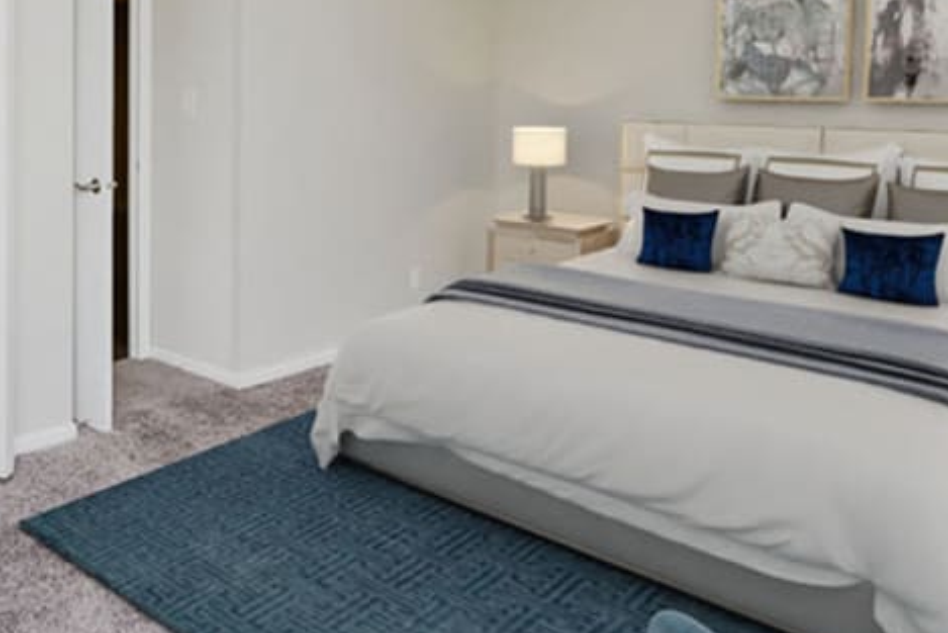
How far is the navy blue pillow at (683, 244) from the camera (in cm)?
462.1
